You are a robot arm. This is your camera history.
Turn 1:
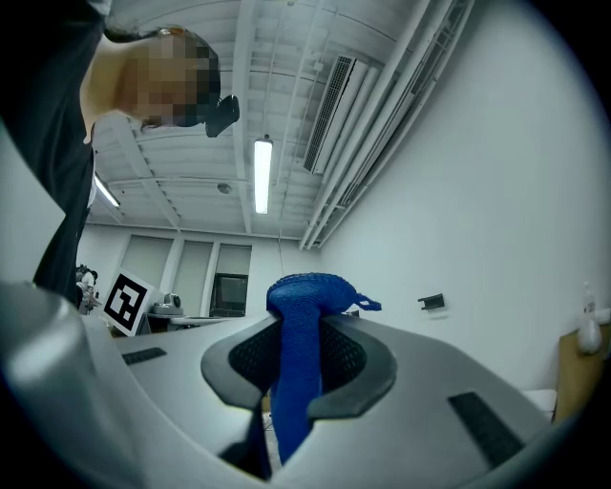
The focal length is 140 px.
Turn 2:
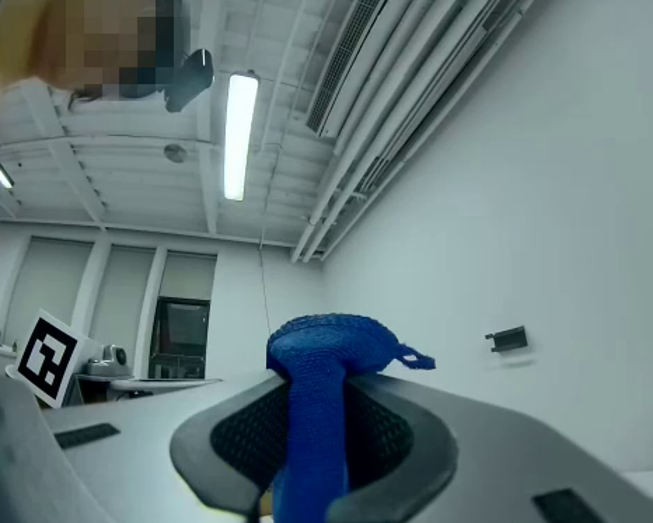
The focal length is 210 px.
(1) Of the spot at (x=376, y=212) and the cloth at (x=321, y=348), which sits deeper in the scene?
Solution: The spot at (x=376, y=212).
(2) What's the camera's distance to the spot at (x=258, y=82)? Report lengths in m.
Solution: Approx. 1.040 m.
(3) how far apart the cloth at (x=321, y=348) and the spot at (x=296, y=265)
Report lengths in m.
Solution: Approx. 3.029 m.
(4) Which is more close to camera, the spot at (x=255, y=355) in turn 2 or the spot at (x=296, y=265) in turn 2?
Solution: The spot at (x=255, y=355) in turn 2.
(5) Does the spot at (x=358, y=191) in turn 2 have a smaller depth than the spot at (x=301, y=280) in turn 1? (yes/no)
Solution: No.
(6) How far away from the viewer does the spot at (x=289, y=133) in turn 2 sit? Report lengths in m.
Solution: Approx. 1.703 m.
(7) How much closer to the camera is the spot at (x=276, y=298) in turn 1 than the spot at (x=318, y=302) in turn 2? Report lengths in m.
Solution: 2.853 m.
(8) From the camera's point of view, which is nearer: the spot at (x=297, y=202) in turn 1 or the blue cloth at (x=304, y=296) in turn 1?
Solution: The blue cloth at (x=304, y=296) in turn 1.
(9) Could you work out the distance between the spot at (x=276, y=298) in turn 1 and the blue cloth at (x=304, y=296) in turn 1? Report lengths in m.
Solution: Approx. 0.019 m.
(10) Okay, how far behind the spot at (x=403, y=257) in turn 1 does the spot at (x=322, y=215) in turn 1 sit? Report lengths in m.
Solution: Approx. 1.284 m.
